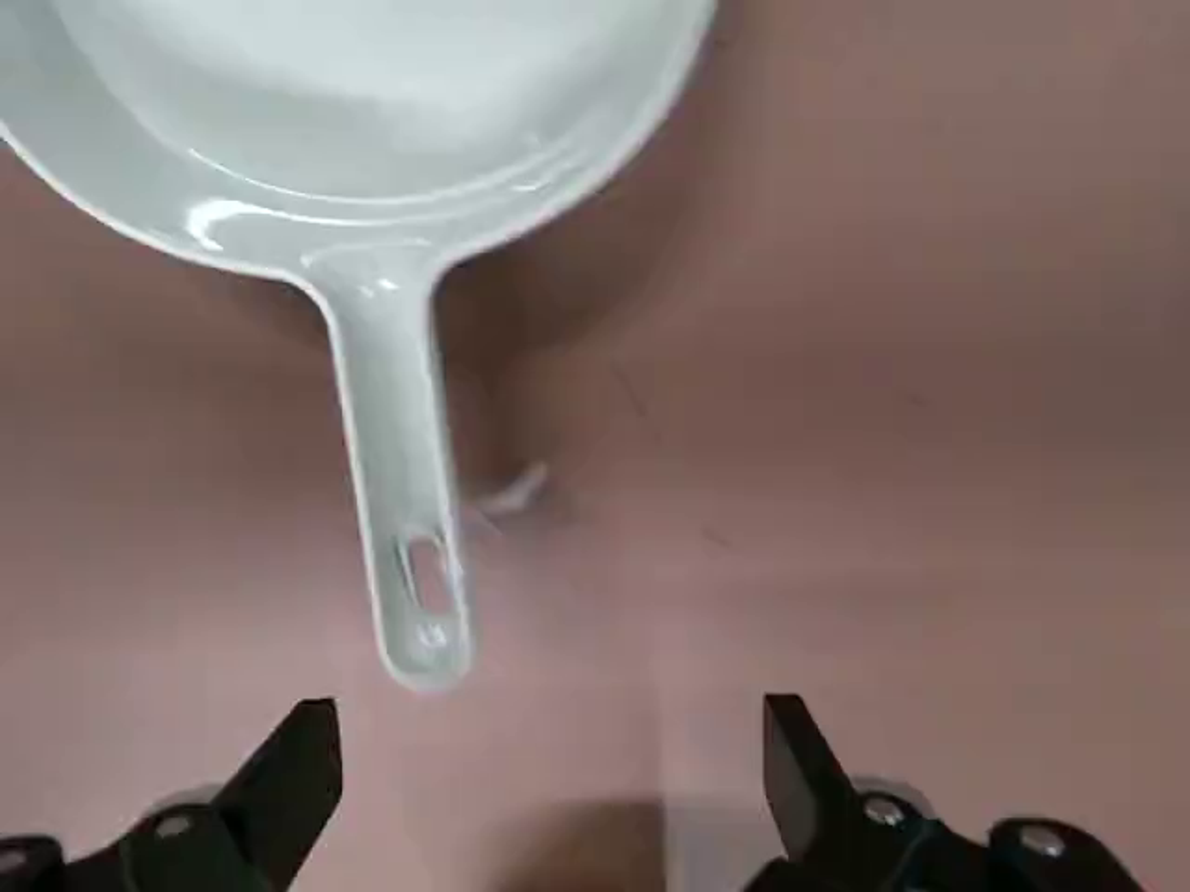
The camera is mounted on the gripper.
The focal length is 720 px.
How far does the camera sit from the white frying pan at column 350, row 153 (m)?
0.246m
